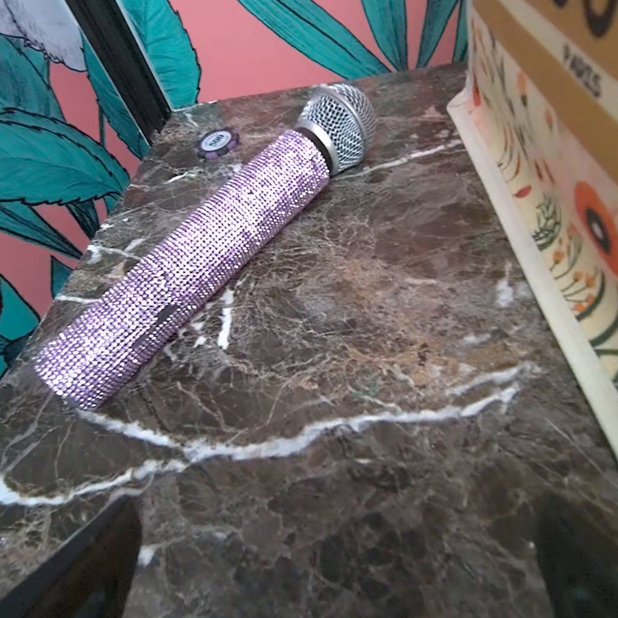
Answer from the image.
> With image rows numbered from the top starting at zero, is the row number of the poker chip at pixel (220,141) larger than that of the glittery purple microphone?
No
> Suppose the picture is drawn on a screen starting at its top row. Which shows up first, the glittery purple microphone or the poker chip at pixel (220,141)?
The poker chip
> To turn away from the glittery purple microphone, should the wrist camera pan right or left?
Right
